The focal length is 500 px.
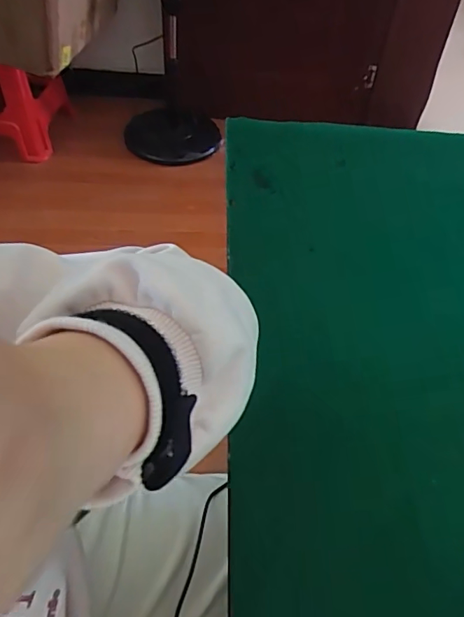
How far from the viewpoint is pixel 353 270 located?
0.770 meters

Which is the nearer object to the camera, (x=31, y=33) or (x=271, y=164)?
(x=271, y=164)

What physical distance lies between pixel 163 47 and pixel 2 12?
2.033ft

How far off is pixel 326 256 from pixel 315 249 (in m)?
0.022

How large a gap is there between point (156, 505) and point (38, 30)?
1271mm

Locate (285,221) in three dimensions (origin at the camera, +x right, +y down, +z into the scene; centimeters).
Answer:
(8.1, -13.1, 71.1)

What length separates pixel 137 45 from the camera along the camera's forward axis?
1770 millimetres

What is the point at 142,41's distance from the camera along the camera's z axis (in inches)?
68.29

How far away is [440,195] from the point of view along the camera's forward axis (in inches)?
28.87

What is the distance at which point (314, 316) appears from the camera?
80.8 centimetres

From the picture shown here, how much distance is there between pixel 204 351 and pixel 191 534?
0.351m

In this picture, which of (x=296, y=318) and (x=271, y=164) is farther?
(x=296, y=318)

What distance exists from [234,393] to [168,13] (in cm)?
166.9

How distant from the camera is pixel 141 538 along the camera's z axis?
20.92 inches

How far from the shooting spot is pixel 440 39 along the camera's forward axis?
1868mm

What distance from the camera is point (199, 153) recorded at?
1.839m

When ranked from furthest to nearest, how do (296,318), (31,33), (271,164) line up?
(31,33), (296,318), (271,164)

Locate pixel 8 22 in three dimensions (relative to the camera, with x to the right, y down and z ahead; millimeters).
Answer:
(-578, -756, 1292)

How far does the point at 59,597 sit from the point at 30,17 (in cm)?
137.6

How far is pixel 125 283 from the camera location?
0.242 meters

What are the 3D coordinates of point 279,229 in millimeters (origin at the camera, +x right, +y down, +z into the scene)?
(74, -121, 724)

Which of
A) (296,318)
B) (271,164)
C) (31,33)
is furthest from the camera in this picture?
(31,33)
